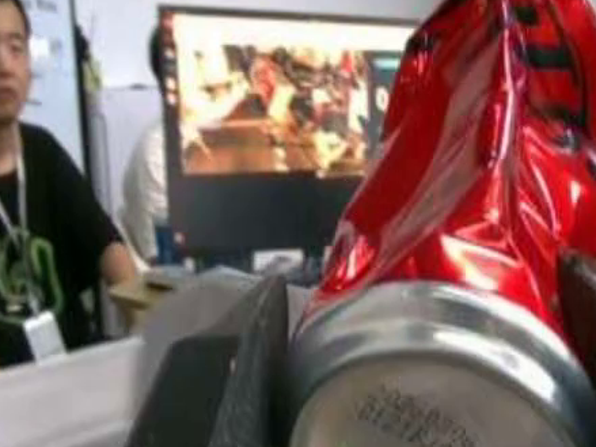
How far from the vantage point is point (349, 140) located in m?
1.392

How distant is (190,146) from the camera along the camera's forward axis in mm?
1283

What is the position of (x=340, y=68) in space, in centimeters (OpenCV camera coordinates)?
(8.9, -23.8, 137.7)

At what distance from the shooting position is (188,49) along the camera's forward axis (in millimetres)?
1283

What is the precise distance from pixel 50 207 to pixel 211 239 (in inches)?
22.94

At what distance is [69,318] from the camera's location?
1.735 metres

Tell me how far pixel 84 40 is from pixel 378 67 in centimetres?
172.1

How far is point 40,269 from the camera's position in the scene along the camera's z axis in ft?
5.368

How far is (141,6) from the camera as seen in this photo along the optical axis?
3.110m

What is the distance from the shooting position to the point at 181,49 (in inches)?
50.32

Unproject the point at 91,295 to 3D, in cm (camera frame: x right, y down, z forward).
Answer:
(-53.0, 14.3, 177.4)

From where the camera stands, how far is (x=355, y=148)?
4.574ft

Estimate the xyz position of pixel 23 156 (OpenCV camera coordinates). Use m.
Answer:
(-0.642, -0.115, 1.639)

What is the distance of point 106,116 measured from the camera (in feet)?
9.183
